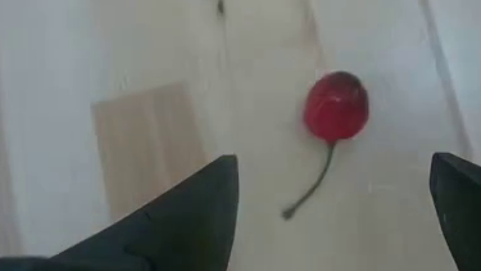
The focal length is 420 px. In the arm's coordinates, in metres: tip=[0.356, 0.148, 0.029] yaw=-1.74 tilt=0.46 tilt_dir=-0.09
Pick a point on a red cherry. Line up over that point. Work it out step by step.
Red cherry: pixel (334, 105)
Where the gripper would land: (330, 160)
Gap right in the picture ≈ 0.001 m
Gap up in the picture ≈ 0.018 m
Picture right, in the arm's axes = (cos(yaw), sin(yaw)) = (cos(-1.74), sin(-1.74)) = (-0.168, -0.986)
Picture up, in the arm's axes = (-sin(yaw), cos(yaw)) = (0.986, -0.168)
Move = gap right × picture right + gap up × picture up = 0.001 × (-0.168, -0.986) + 0.018 × (0.986, -0.168) = (0.018, -0.004) m
New position = tip + move = (0.356, 0.148) + (0.018, -0.004) = (0.374, 0.144) m
Distance to move = √(0.018² + (-0.004)²) = 0.018 m
Lined up to begin with (within 0.02 m)? 0.018 < 0.02, so yes
